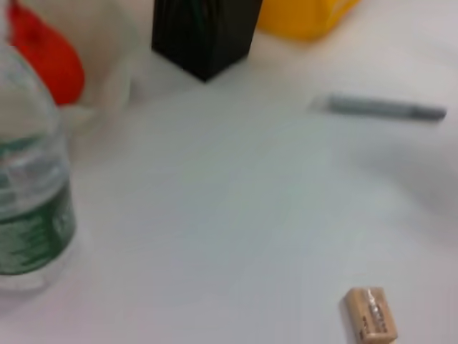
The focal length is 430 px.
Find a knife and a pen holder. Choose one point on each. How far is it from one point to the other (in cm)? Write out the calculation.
Knife: pixel (386, 107), depth ≈ 41.4 cm
Pen holder: pixel (204, 32), depth ≈ 37.6 cm
Difference in the image plane ≈ 18.0 cm
Depth difference = 41.4 - 37.6 = 3.8 cm
Total distance = √(difference in the image plane² + depth difference²) = √(18.0² + 3.8²) = 18.4 cm
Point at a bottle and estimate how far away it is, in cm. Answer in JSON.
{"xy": [29, 208], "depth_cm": 19.3}
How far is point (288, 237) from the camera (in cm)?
31.1
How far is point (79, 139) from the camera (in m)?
0.339
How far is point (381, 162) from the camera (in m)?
0.379
